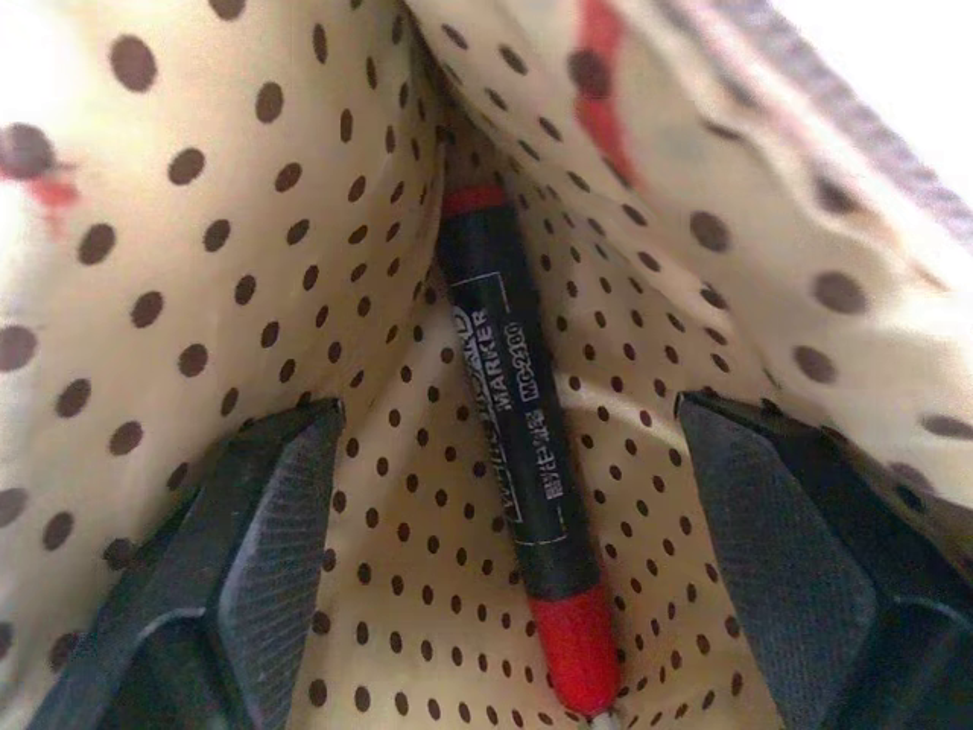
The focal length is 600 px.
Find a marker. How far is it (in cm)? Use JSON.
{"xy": [494, 297], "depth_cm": 13.4}
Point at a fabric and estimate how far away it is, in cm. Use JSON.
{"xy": [228, 168], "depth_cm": 6.5}
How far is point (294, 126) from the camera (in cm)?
7.1
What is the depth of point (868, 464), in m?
0.070
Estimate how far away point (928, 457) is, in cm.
6.0
